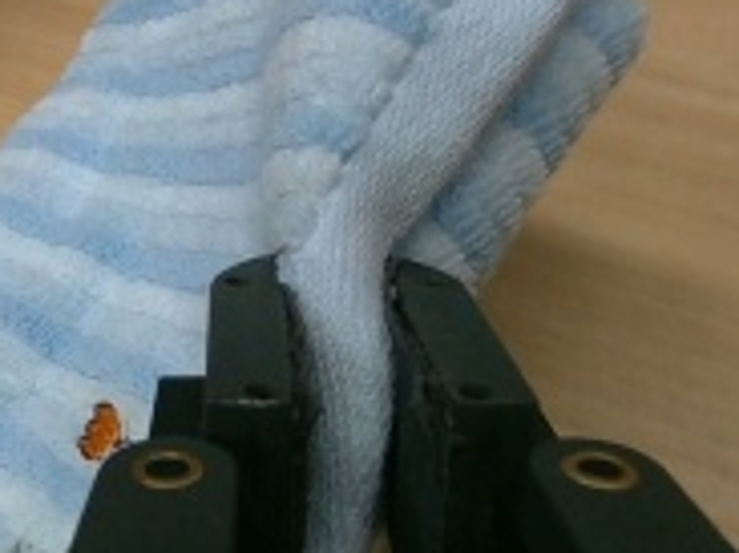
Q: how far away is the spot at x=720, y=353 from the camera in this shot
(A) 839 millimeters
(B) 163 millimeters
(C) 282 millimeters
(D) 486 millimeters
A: (B)
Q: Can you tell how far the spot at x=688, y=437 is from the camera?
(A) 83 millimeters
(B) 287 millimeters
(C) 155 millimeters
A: (C)
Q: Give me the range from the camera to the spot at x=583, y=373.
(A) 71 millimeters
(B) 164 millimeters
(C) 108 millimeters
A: (B)
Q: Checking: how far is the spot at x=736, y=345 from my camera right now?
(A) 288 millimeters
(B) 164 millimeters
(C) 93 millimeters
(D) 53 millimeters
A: (B)
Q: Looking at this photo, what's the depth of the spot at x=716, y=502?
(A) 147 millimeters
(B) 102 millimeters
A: (A)
